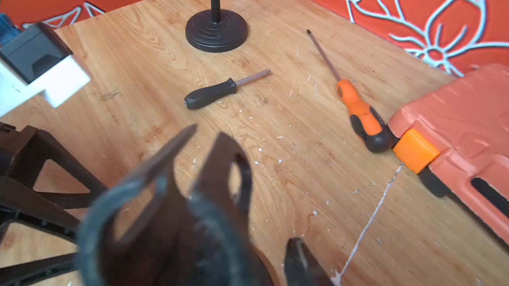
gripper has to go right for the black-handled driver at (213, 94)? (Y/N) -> N.
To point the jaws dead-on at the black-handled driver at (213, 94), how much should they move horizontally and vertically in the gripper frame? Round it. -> Left by 3 cm and down by 6 cm.
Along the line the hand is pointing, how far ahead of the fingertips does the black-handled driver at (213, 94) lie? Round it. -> Approximately 27 cm.
